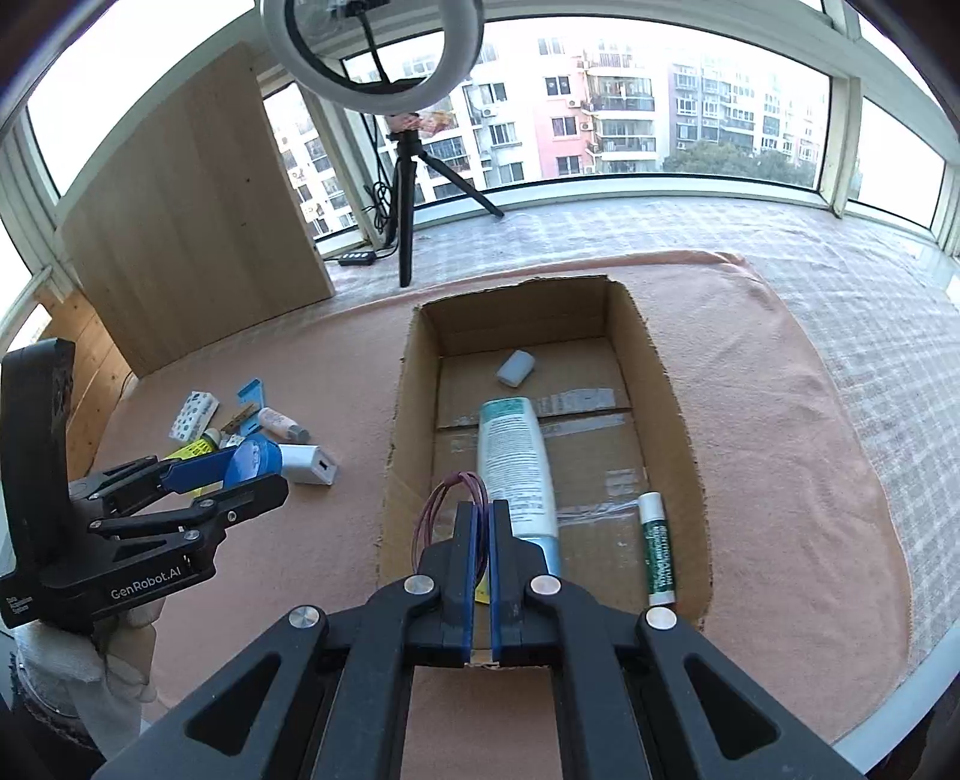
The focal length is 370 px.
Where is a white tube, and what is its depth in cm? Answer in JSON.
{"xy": [515, 462], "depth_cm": 23.1}
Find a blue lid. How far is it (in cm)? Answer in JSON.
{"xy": [255, 459], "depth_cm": 17.1}
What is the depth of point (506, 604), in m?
0.073
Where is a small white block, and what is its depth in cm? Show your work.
Position in the image: (515, 368)
Endpoints: (502, 384), (529, 353)
Span in the image = sqrt((529 - 502)^2 + (384 - 353)^2) = 41 px
True span: about 3.3 cm
Depth = focal length * true span / span in the image = 370 * 3.3 / 41 = 29.8 cm
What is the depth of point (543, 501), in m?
0.210
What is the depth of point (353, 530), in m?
0.264
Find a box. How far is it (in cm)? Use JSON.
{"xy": [401, 432], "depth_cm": 23.5}
